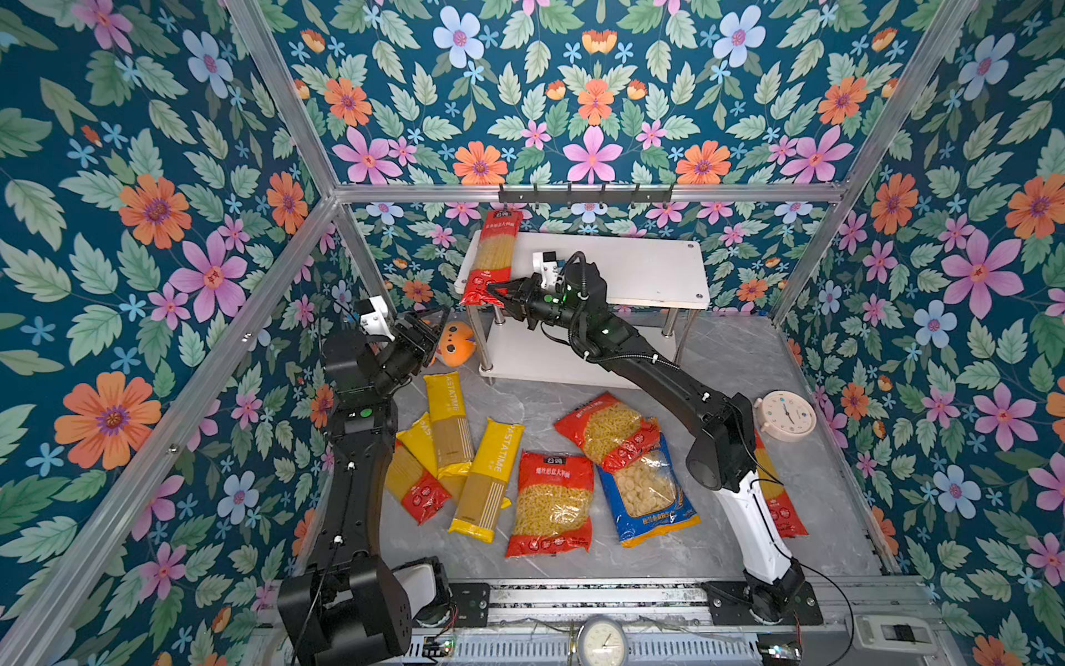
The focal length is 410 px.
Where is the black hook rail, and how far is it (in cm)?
(534, 196), 94.2 cm
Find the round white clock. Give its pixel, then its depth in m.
(785, 415), 0.983 m
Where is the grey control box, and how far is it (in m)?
(867, 631), 0.699 m
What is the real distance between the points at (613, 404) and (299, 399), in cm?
69.7
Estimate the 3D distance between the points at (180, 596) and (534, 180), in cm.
97.3
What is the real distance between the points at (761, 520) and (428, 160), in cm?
95.6
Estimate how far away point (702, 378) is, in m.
1.087
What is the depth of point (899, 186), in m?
0.822
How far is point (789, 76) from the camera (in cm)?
77.4
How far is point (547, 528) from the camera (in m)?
0.819
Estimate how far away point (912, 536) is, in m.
0.808
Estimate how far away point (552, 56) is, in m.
0.747
